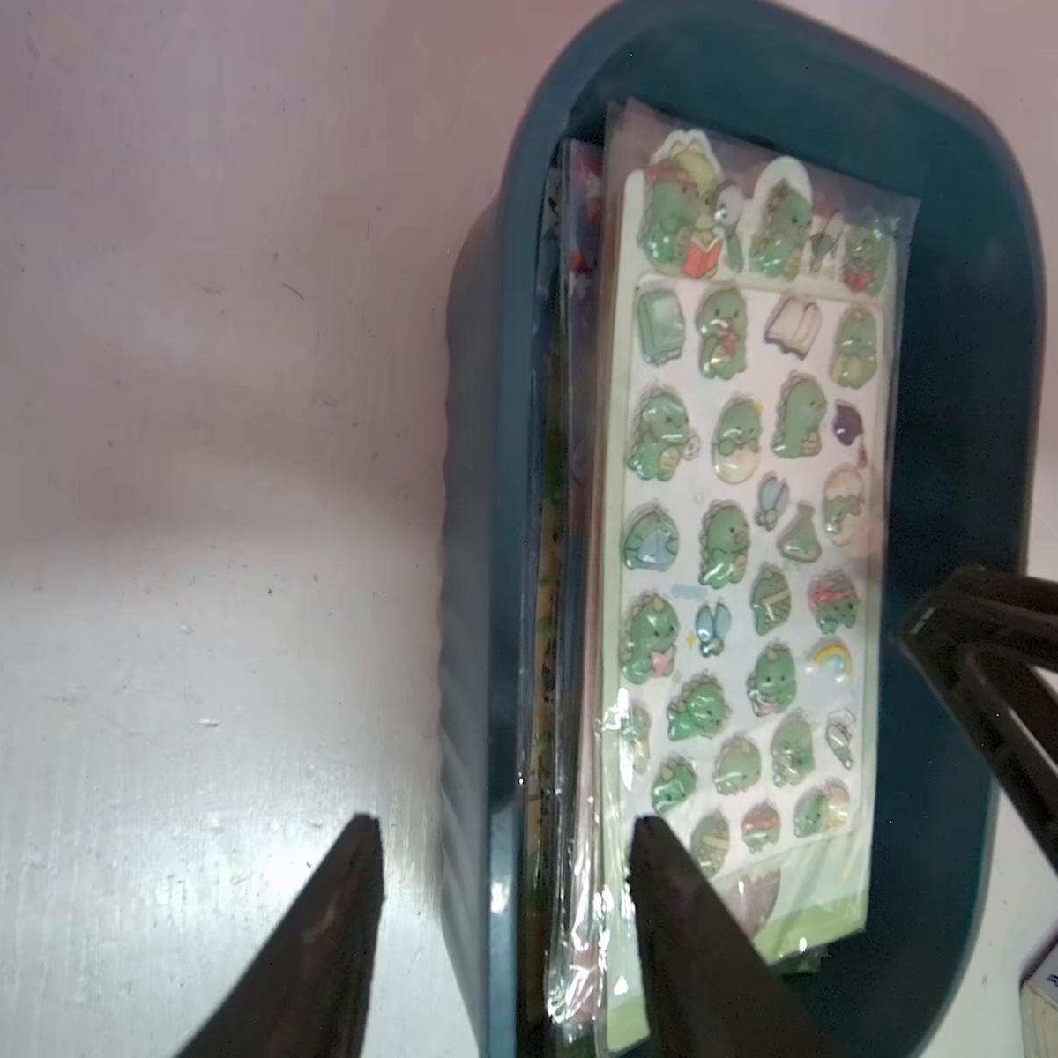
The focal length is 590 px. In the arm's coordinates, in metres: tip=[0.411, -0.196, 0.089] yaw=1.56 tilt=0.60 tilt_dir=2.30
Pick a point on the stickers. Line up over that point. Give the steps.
Stickers: at (752, 512)
Going straight down, the gripper lands at: (382, 702)
Offset right in the image ≈ 0.089 m
Offset up in the image ≈ 0.048 m
Image right, in the arm's axes = (cos(yaw), sin(yaw)) = (cos(1.56), sin(1.56)) = (0.011, 1.000)
Image up, in the arm's axes = (-sin(yaw), cos(yaw)) = (-1.000, 0.011)
Move = offset right · image right + offset up · image up = 0.089 · (0.011, 1.000) + 0.048 · (-1.000, 0.011) = (-0.047, 0.090) m
Goal = tip + move = (0.411, -0.196) + (-0.047, 0.090) = (0.364, -0.106) m
Distance to move = √((-0.047)² + 0.090²) = 0.102 m
Already lined up (within 0.02 m)? 0.102 ≥ 0.02, so no
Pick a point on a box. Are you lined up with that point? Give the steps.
Box: at (961, 293)
Going straight down, the gripper lands at: (382, 702)
Offset right in the image ≈ 0.158 m
Offset up in the image ≈ 0.107 m
Image right, in the arm's axes = (cos(yaw), sin(yaw)) = (cos(1.56), sin(1.56)) = (0.011, 1.000)
Image up, in the arm's axes = (-sin(yaw), cos(yaw)) = (-1.000, 0.011)
Move = offset right · image right + offset up · image up = 0.158 · (0.011, 1.000) + 0.107 · (-1.000, 0.011) = (-0.105, 0.159) m
Goal = tip + move = (0.411, -0.196) + (-0.105, 0.159) = (0.306, -0.037) m
Distance to move = √((-0.105)² + 0.159²) = 0.191 m
Lined up (within 0.02 m)? 0.191 ≥ 0.02, so no
